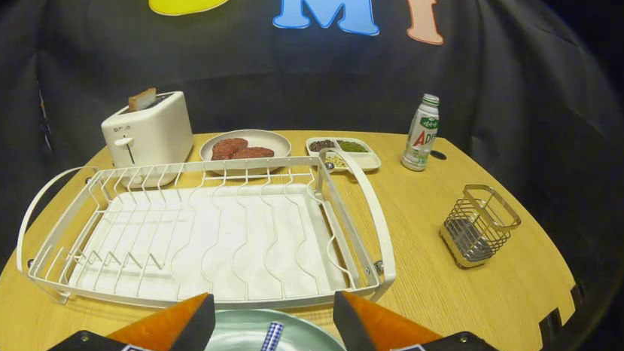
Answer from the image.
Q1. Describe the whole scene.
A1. A wooden table holds an empty white dish rack, with a white toaster, a plate of brown patties and a small divided dish behind it. A white and green bottle and a small wire basket stand to the right, and a pale green plate is at the front between the gripper's fingers. A dark cloth with colourful letters hangs in the background.

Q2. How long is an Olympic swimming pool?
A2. 50 metres

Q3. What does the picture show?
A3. A white wire dish rack stands on a wooden table among kitchen items, with a robot gripper at the bottom edge.

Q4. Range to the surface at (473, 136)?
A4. It's about 88.9 cm away.

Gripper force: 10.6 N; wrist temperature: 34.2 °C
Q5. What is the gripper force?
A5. 10.6 N

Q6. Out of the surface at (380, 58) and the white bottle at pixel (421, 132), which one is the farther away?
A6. The surface at (380, 58) is more distant.

